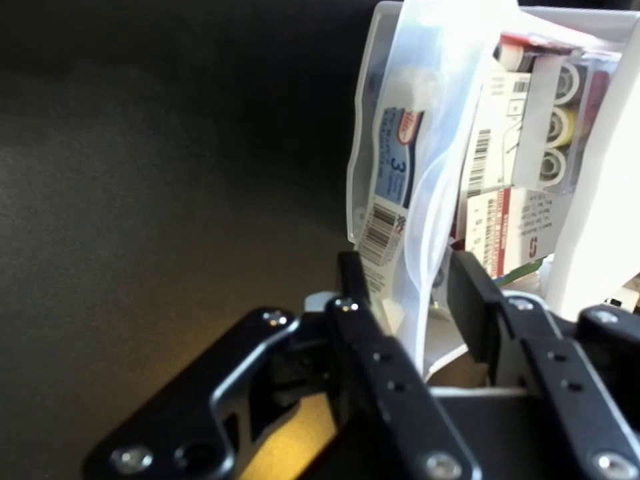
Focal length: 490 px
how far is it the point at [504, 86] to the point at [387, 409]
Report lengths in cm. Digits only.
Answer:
19.8
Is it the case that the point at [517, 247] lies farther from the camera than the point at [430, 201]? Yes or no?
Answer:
yes
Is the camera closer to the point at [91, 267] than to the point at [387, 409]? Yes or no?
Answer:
no
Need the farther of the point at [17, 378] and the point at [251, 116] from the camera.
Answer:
point at [251, 116]
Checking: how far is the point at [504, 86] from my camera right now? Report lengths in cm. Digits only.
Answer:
23.3
